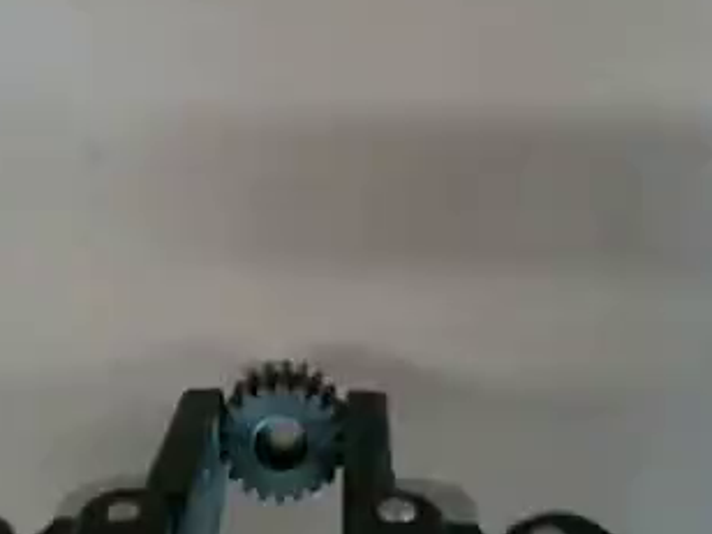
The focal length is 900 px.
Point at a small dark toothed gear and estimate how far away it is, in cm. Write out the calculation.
Pixel: (280, 414)
Opposite edges: (282, 361), (282, 500)
Apparent size = 500 - 361 = 139 px
Actual size ~ 2.2 cm
Distance = focal length * actual size / apparent size = 900 * 2.2 / 139 = 14.2 cm
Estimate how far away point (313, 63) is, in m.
0.181
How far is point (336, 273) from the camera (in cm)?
18.2
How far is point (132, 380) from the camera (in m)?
0.183
